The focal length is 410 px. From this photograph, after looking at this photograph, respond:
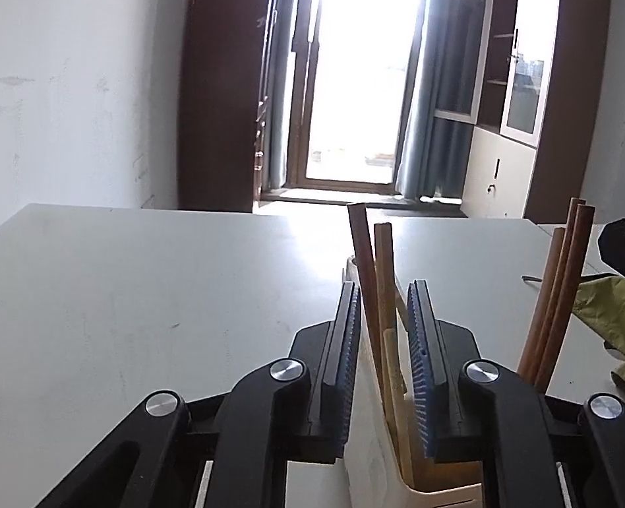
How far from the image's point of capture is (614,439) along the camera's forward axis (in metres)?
0.06

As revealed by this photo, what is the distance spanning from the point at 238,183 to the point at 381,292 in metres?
2.19

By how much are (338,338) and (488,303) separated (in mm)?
522

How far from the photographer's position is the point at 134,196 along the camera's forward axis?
1.58 m

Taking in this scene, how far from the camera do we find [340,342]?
0.10 m

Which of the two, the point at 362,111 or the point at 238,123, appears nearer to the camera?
the point at 238,123

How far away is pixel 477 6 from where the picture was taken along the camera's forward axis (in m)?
2.46

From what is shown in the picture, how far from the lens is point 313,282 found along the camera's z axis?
602 millimetres

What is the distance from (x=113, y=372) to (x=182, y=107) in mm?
1952

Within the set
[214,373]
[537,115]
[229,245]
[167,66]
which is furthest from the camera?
[537,115]

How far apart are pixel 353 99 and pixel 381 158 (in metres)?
0.56

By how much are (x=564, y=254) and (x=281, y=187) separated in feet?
10.61

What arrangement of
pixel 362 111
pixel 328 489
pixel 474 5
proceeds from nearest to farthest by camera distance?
1. pixel 328 489
2. pixel 474 5
3. pixel 362 111

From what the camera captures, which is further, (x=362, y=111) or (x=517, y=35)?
(x=362, y=111)

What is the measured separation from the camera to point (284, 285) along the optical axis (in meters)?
0.59

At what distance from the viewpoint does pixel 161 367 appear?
16.27 inches

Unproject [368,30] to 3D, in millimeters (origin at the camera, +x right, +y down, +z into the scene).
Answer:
(397, -1770, 2849)

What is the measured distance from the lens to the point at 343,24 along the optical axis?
2.84 metres

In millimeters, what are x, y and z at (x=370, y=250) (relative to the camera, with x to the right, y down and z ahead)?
(23, -1, 158)

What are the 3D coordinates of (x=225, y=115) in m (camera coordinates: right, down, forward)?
(-0.489, -0.732, 2.078)

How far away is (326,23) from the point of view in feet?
9.36

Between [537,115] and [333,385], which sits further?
[537,115]

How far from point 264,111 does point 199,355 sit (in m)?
2.21
